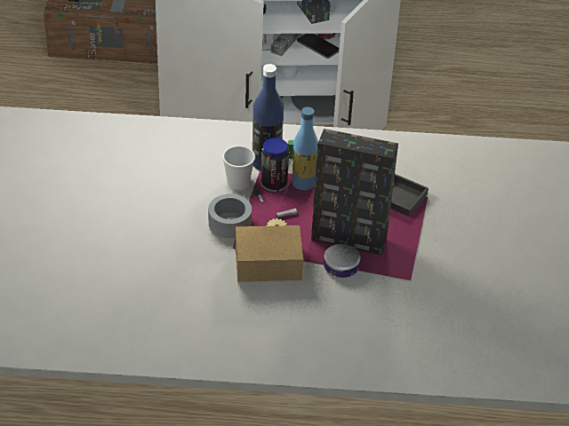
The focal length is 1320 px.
Does the cup at 238,166 sit beyond the 7 meters mark from the camera? Answer yes or no.
Answer: no
Can you tell how far the spot at 290,157 is from the camera? Roughly is fine.
Answer: 3.4 meters
From the camera, how far is the can at 341,261? Roughly is fine.
Answer: 3.1 meters
Which is nearer to the camera, would you say: the jar at 275,164 or the spot at 287,111?
Answer: the jar at 275,164
Guess how far the spot at 237,259 is from the lens. Roughly is fine.
Answer: 3.0 meters
camera to the spot at 273,278 distance pls
Roughly is fine.
Answer: 3.1 meters
Need depth of the spot at 514,312 from the camera. Roughly is fine.
Answer: 3.0 meters
